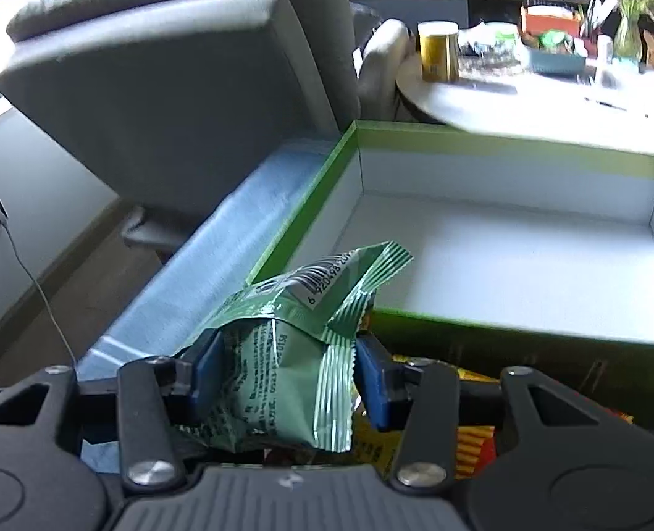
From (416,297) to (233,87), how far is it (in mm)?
382

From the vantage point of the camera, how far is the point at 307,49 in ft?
1.770

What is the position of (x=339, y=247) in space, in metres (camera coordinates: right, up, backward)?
(0.010, 0.014, -0.357)

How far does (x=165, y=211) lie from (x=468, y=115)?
66.3 centimetres

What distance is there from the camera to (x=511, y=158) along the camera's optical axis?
1.112 ft

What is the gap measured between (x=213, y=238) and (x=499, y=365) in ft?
0.864

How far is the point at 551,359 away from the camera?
0.624 ft

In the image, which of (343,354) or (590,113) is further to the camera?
(590,113)

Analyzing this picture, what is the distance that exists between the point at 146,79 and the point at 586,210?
541mm

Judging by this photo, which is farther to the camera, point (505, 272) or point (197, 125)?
point (197, 125)

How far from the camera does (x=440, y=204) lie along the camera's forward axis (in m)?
0.381

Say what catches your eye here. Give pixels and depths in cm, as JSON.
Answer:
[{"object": "open green box", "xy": [560, 363], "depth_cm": 19.0}, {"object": "grey armchair", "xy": [183, 92], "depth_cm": 55.9}, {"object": "green snack bag", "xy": [282, 363], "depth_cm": 12.1}, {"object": "round white table", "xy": [560, 110], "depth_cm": 73.3}]

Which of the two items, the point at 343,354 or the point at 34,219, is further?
the point at 34,219

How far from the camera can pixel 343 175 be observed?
0.352 m

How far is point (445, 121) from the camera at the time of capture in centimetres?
74.3

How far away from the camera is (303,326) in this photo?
0.129m

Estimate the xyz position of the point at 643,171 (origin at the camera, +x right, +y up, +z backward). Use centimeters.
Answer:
(25.7, 6.9, -30.1)

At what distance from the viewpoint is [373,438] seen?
159 millimetres
